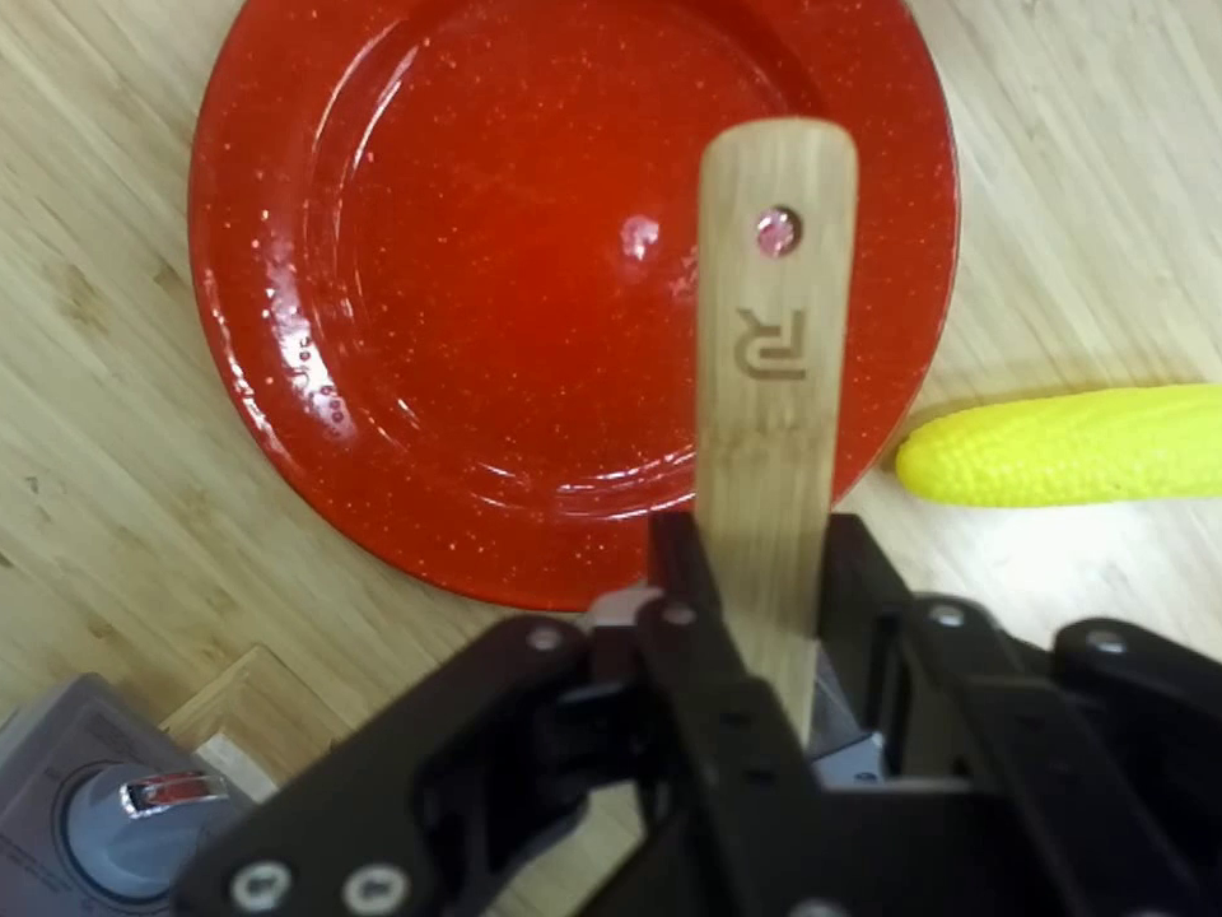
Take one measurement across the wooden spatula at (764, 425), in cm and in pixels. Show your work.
True size ≈ 2.3 cm
Edge pixels: (696, 423), (836, 429)
Size in pixels = √((836 − 696)² + (429 − 423)²) = 140 px
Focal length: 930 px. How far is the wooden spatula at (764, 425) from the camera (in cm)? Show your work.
Depth = focal length × true size / size in pixels = 930 × 2.3 / 140 = 15.3 cm
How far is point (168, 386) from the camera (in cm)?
33.1
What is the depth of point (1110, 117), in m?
0.35
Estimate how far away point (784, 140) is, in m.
0.14
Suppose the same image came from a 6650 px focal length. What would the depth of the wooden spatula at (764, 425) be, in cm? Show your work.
Depth = focal length × true size / size in pixels = 6650 × 2.3 / 140 = 109.2 cm
